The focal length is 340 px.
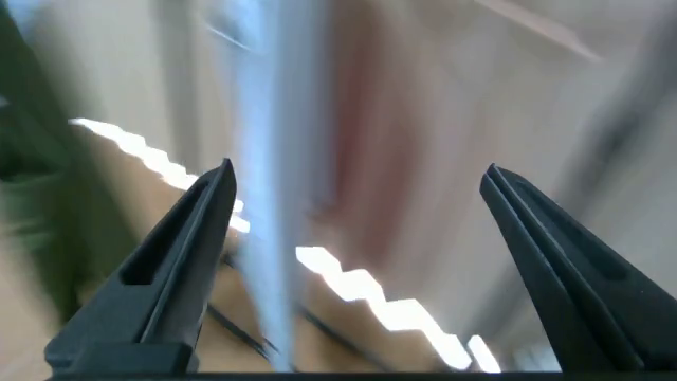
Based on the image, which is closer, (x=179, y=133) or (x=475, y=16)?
(x=475, y=16)

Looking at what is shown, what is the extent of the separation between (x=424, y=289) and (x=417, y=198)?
30.9 cm

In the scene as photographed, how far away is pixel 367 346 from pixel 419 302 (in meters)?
0.202

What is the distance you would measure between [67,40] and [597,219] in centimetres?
147.6

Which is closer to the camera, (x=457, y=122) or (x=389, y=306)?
(x=457, y=122)

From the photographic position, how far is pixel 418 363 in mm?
909

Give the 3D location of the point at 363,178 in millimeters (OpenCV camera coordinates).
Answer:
(68, -33, 843)

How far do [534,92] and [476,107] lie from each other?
0.313 ft

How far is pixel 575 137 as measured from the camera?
0.583 metres

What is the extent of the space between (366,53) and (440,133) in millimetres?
215

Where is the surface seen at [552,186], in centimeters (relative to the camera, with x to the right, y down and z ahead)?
(41.1, -1.0, 64.3)

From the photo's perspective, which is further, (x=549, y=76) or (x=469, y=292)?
(x=469, y=292)

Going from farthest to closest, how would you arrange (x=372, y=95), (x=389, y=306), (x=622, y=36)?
(x=389, y=306) → (x=372, y=95) → (x=622, y=36)

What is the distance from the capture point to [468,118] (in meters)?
0.646

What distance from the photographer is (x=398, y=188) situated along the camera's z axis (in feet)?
2.668

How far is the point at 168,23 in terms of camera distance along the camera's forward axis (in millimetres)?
827

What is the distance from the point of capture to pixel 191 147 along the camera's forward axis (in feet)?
3.481

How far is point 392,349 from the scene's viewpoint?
0.926m

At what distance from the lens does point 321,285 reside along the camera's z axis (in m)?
1.040

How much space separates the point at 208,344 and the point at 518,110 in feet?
2.929

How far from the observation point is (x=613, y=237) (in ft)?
2.138

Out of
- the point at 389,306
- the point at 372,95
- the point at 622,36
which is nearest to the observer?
the point at 622,36

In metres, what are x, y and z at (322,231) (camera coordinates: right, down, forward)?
(-0.040, 0.117, 1.029)
